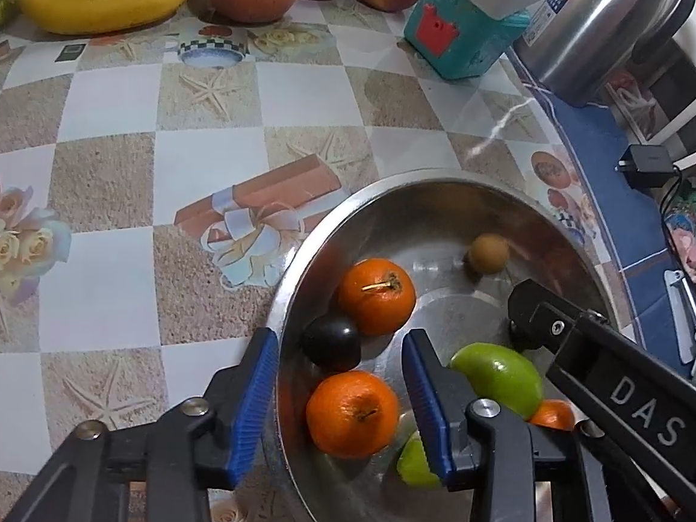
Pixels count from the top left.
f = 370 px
- would the small dark round fruit near (331, 338) be more than 5 centimeters across
(yes/no)
- no
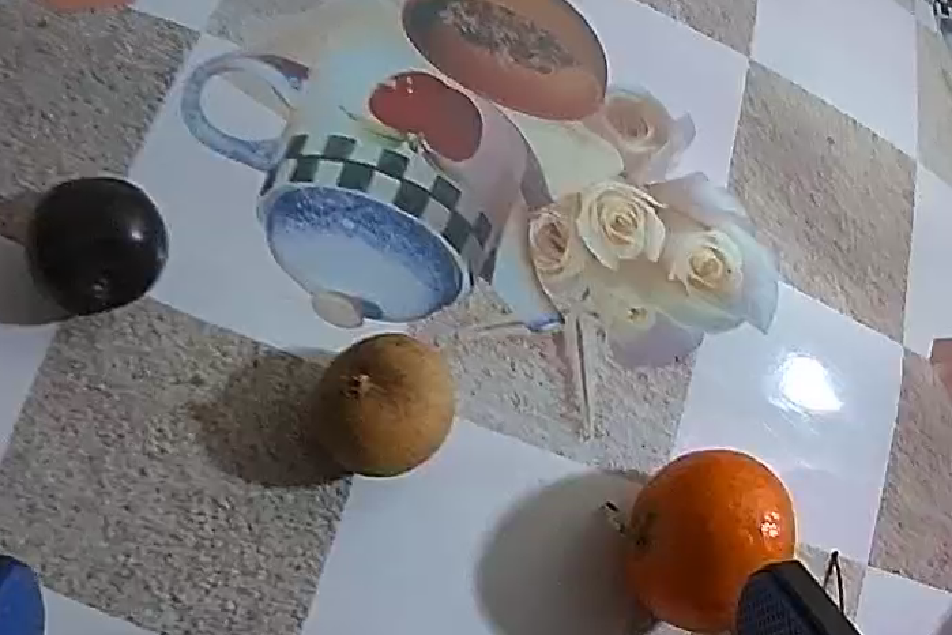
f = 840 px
- would the small brown fruit near (386, 393) be more than 6 centimeters across
(yes/no)
- no
